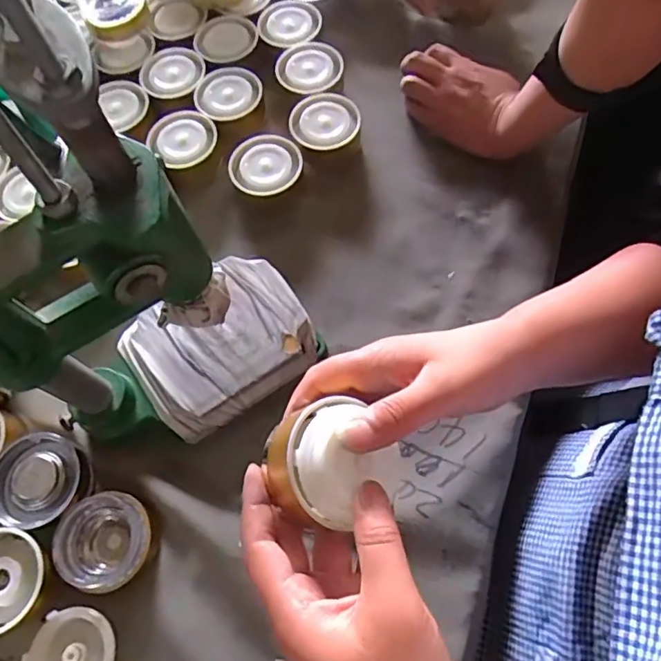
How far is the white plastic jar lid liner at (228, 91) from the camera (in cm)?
53.2
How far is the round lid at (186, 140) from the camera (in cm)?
51.2
